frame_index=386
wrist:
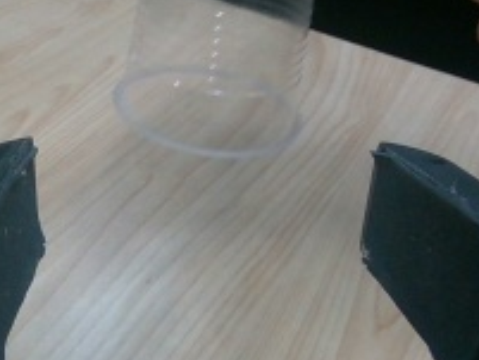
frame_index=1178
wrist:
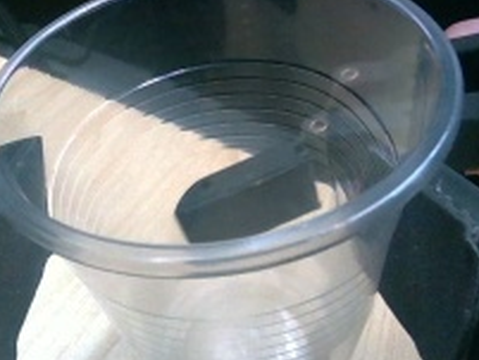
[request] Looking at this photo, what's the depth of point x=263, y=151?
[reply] 14.1 cm
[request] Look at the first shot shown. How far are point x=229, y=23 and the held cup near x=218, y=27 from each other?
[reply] 0.4 cm
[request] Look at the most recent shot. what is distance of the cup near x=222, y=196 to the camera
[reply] 13.3 cm
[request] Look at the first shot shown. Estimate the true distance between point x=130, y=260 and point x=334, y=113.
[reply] 17.8 cm
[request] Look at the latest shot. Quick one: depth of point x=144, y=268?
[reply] 6.4 cm
